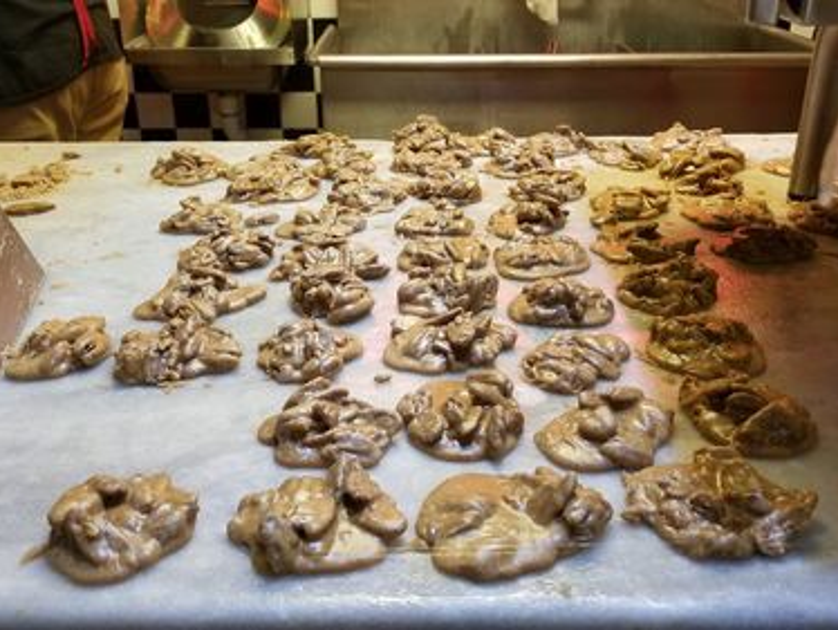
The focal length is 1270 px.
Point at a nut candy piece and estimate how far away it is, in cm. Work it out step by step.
Pixel: (509, 523)
Edges: (417, 534), (610, 510)
Size in the image = sqrt((610 - 417)^2 + (534 - 510)^2) = 194 px
Real size ≈ 10.1 cm
Distance from the camera = focal length * real size / size in the image = 1270 * 10.1 / 194 = 66.1 cm
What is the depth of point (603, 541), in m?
0.66
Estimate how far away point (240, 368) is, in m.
0.80
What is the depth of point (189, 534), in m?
0.66
